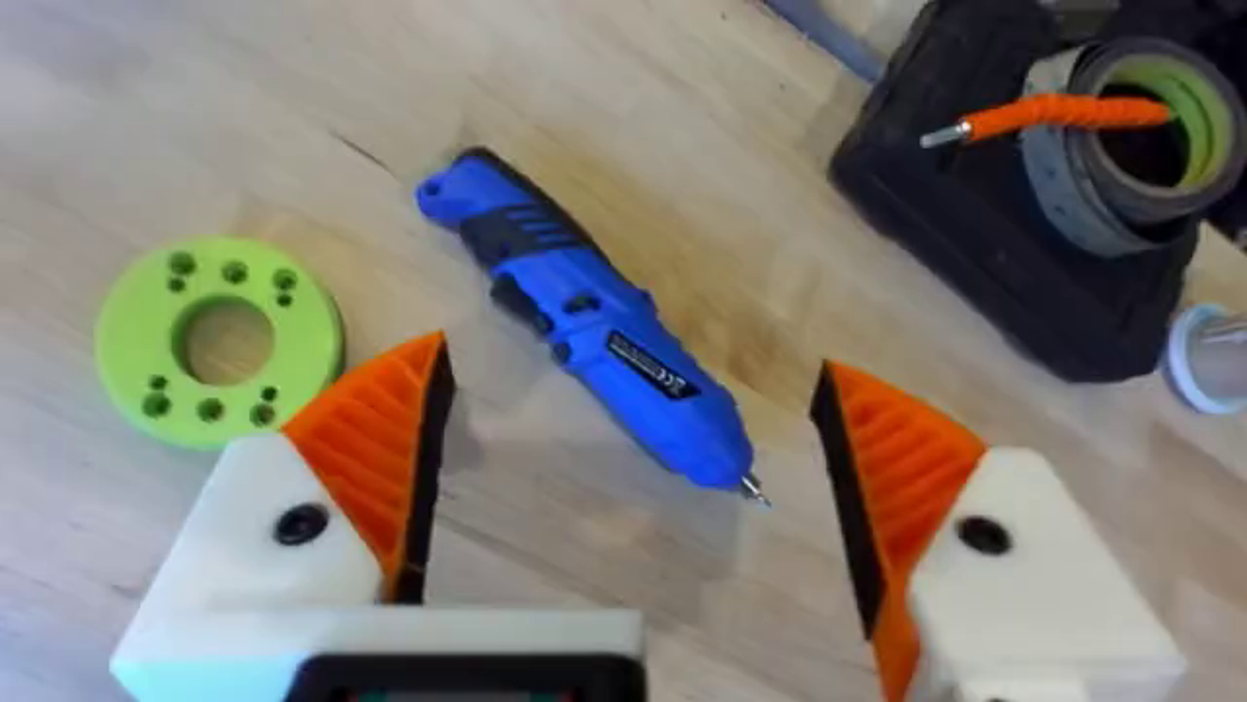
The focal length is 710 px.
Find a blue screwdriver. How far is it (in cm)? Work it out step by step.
Position in the image: (583, 318)
Edges: (444, 168), (759, 487)
Apparent span = sqrt((759 - 444)^2 + (487 - 168)^2) = 448 px
Physical span ≈ 22.0 cm
Depth = focal length * physical span / apparent span = 710 * 22.0 / 448 = 34.9 cm
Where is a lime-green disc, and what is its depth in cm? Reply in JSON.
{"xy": [217, 340], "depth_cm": 30.8}
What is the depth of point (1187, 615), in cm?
48.1
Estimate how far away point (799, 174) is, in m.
0.430
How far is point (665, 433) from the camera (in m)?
0.332
